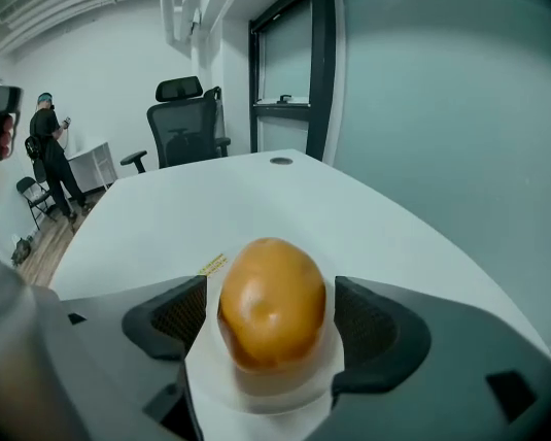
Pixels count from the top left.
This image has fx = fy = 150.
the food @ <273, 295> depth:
87 mm.
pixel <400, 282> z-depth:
165 mm.
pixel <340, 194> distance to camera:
316 mm.
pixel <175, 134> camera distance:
912 mm.
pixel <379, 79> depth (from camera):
445 mm.
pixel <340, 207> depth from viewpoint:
280 mm.
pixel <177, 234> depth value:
213 mm.
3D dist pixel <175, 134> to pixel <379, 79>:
1297 mm.
